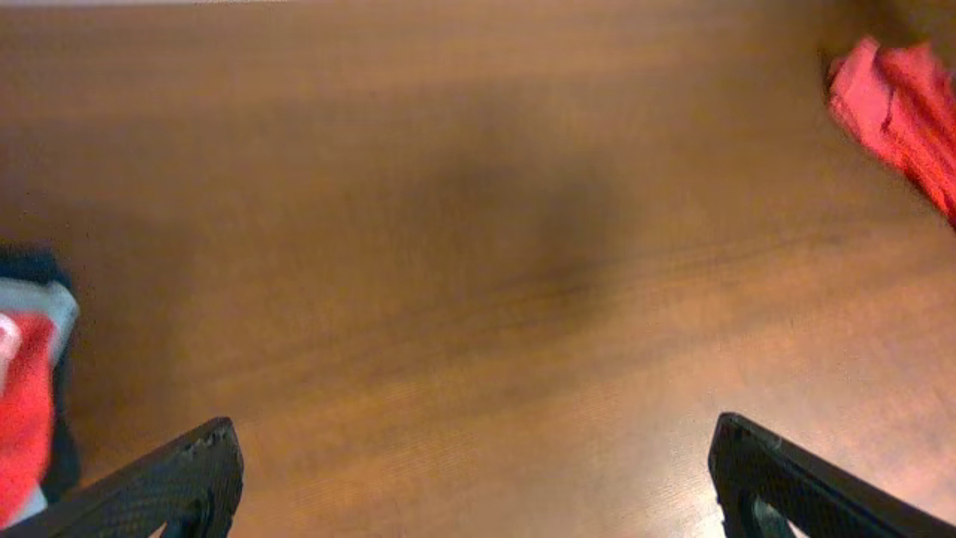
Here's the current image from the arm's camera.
In the gripper's forward direction, the gap from the tips to the navy garment at <27, 263> measures 21.1 cm.
Right now, the grey garment at <24, 296> is 32.0 cm from the gripper tips.
The distance separating the fabric at <27, 395> from the fingertips is 27.7 cm.
The navy garment at <27, 263> lies to the gripper's left.
